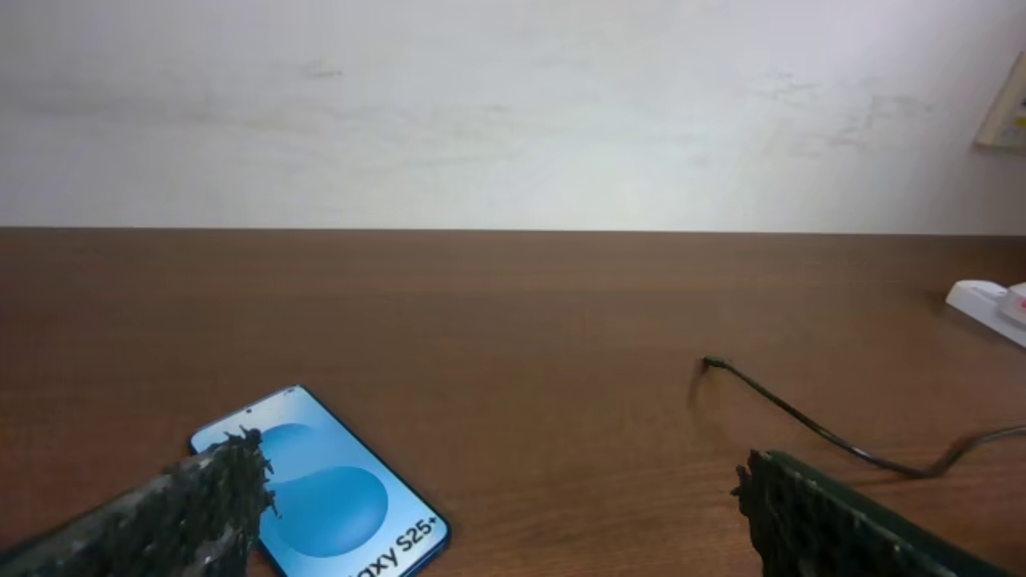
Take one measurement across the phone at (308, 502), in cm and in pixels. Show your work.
Physical size ≈ 7.4 cm
Opposite edges: (266, 548), (364, 444)
Size in the image = √((364 - 266)² + (548 - 444)²) = 143 px
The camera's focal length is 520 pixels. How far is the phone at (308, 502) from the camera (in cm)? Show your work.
Distance = focal length × physical size / size in the image = 520 × 7.4 / 143 = 26.9 cm
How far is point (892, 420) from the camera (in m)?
0.399
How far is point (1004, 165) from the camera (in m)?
0.773
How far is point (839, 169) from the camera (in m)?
0.715
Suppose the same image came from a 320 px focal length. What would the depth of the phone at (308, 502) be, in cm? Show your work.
Distance = focal length × physical size / size in the image = 320 × 7.4 / 143 = 16.6 cm
